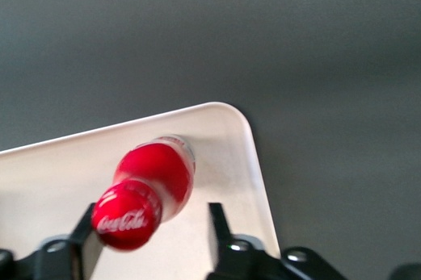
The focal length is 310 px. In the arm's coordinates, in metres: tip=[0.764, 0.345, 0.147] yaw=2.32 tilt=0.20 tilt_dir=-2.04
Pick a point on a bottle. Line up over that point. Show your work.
Bottle: pixel (152, 188)
Where the gripper would land: (152, 217)
Error right in the picture ≈ 0.003 m
Error up in the picture ≈ 0.018 m
Picture right, in the arm's axes = (cos(yaw), sin(yaw)) = (cos(2.32), sin(2.32)) = (-0.681, 0.732)
Picture up, in the arm's axes = (-sin(yaw), cos(yaw)) = (-0.732, -0.681)
Move = error right · picture right + error up · picture up = 0.003 · (-0.681, 0.732) + 0.018 · (-0.732, -0.681) = (-0.015, -0.010) m
New position = tip + move = (0.764, 0.345) + (-0.015, -0.010) = (0.749, 0.335) m
Distance to move = √((-0.015)² + (-0.010)²) = 0.018 m
Lined up before the move (within 0.02 m)? 0.018 < 0.02, so yes
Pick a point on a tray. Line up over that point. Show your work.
Tray: pixel (32, 183)
Where the gripper would land: (152, 217)
Error right in the picture ≈ -0.145 m
Error up in the picture ≈ -0.008 m (as if seen from straight overhead; perspective puts the point's pixel above the landing spot)
Picture right, in the arm's axes = (cos(yaw), sin(yaw)) = (cos(2.32), sin(2.32)) = (-0.681, 0.732)
Picture up, in the arm's axes = (-sin(yaw), cos(yaw)) = (-0.732, -0.681)
Move = error right · picture right + error up · picture up = -0.145 · (-0.681, 0.732) + (-0.008) · (-0.732, -0.681) = (0.105, -0.101) m
New position = tip + move = (0.764, 0.345) + (0.105, -0.101) = (0.869, 0.244) m
Distance to move = √(0.105² + (-0.101)²) = 0.146 m
Lined up before the move (within 0.02 m)? 0.146 ≥ 0.02, so no
